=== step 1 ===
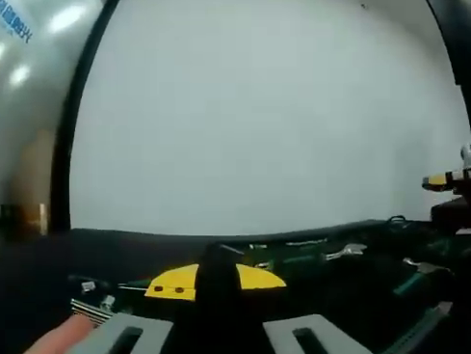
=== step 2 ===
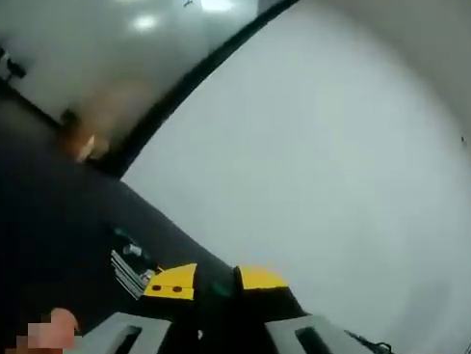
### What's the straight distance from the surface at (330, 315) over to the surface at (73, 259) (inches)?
31.9

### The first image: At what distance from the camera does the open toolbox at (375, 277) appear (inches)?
6.6

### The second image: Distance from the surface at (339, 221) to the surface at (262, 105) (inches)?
20.0

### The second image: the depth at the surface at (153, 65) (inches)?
20.7

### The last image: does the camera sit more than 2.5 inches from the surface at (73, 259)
Yes.

